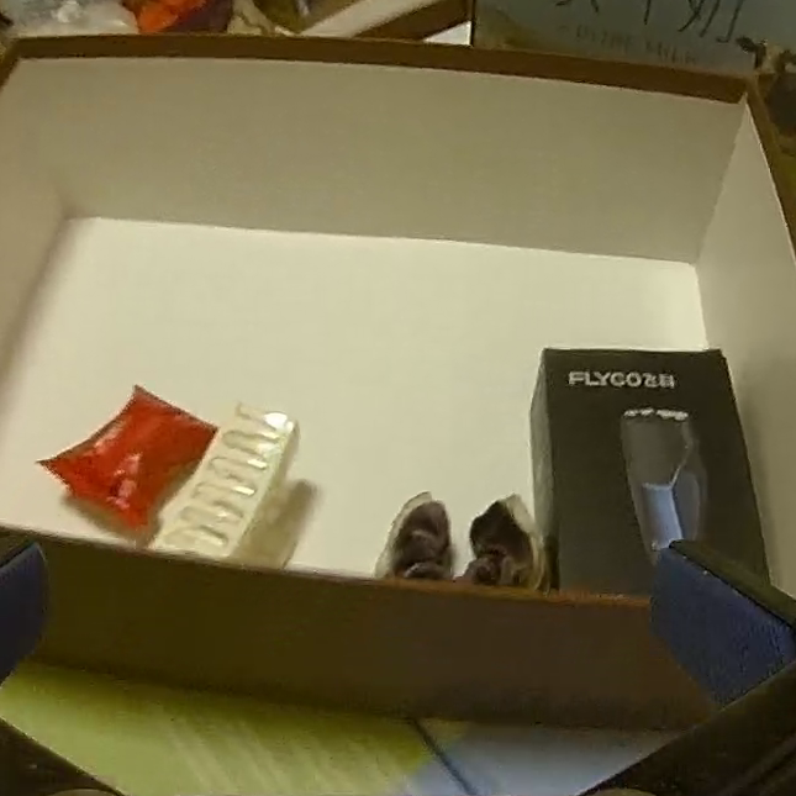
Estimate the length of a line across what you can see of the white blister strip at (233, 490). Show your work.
Physical span ≈ 3.0 cm
Edges: (195, 468), (264, 508)
Span in the image = √((264 − 195)² + (508 − 468)²) = 80 px
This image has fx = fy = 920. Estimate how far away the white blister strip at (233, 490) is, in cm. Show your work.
Distance = focal length × physical span / span in the image = 920 × 3.0 / 80 = 34.5 cm
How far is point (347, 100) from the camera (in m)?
0.407
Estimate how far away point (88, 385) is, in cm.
41.1
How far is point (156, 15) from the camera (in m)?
1.011
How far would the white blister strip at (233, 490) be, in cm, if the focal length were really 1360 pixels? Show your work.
Distance = focal length × physical span / span in the image = 1360 × 3.0 / 80 = 51.0 cm
